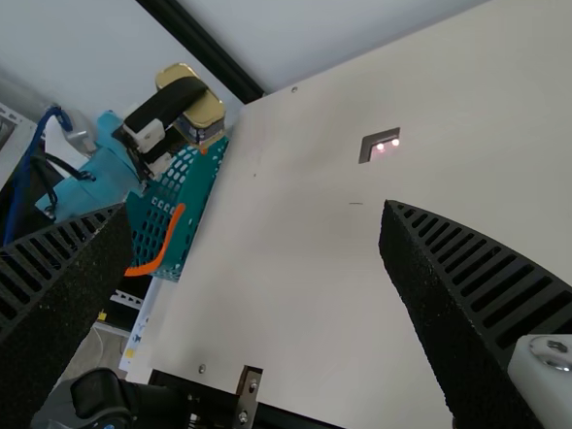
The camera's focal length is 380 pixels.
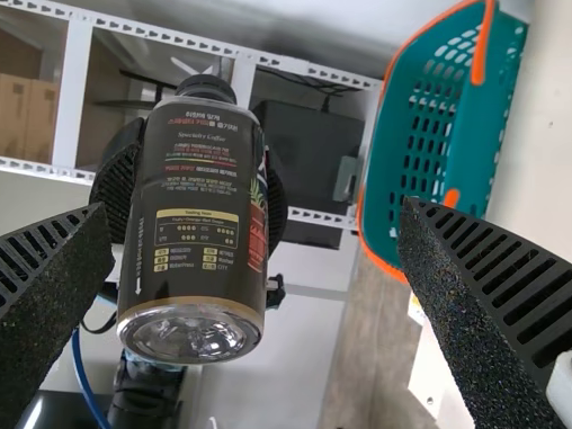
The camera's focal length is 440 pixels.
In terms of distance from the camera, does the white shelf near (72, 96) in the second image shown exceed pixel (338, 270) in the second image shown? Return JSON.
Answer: {"estimate": false}
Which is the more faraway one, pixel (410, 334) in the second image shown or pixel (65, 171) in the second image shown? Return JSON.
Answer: {"estimate": "pixel (410, 334) in the second image shown"}
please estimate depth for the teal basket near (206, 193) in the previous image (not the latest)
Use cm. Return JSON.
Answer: {"estimate_cm": 79.2}
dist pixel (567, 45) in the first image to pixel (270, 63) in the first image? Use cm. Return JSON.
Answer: {"estimate_cm": 53.0}
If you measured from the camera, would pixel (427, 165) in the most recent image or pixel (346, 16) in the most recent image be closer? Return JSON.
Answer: {"estimate": "pixel (427, 165) in the most recent image"}
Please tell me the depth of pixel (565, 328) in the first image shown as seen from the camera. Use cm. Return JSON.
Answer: {"estimate_cm": 6.8}
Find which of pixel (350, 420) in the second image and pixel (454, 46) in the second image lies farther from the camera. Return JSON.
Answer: {"estimate": "pixel (350, 420) in the second image"}
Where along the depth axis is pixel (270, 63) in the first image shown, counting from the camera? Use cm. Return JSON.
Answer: {"estimate_cm": 81.4}
